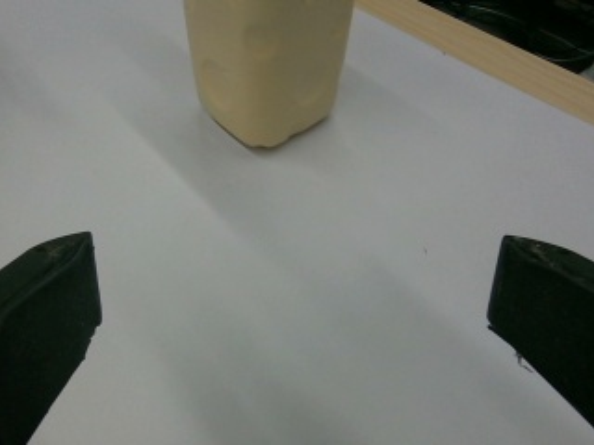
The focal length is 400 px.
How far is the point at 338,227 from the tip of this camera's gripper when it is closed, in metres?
0.14

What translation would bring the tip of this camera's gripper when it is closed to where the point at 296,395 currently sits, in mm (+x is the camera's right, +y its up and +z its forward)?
(1, -75, 76)

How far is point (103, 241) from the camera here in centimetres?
22.8

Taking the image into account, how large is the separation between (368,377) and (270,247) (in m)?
0.09

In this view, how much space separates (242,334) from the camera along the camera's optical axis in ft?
0.67

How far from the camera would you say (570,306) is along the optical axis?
7.6 centimetres

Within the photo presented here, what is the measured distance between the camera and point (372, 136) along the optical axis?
29.5 centimetres

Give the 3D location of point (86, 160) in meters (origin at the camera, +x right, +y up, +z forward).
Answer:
(-0.145, 0.043, 0.265)

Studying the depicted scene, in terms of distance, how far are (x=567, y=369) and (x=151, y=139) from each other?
0.879ft

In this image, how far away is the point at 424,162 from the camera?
0.929 feet

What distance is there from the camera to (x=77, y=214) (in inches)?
9.39

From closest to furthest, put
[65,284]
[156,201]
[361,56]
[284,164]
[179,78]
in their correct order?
1. [65,284]
2. [156,201]
3. [284,164]
4. [179,78]
5. [361,56]

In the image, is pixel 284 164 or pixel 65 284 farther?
pixel 284 164

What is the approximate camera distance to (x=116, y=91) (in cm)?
30.9

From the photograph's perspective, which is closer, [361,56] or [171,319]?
[171,319]

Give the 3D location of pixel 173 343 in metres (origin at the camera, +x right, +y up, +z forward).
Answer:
(-0.062, -0.061, 0.198)

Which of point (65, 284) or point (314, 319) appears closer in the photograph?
point (65, 284)

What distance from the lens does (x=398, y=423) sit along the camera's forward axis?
0.19 m

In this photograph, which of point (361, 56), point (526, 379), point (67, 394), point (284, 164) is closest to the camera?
point (67, 394)

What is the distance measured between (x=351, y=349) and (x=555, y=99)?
30.8 centimetres

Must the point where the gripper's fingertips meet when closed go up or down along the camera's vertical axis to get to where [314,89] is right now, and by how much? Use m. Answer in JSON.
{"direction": "up", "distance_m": 0.091}

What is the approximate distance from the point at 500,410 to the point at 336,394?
0.244ft

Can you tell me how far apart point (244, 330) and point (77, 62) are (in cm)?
28.2

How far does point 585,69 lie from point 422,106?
152.3 centimetres

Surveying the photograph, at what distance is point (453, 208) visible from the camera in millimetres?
261

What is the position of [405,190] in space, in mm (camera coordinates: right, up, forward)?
(69, 21, 268)

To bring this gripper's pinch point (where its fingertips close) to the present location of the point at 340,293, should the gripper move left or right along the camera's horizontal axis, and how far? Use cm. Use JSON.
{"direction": "right", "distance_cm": 2.5}
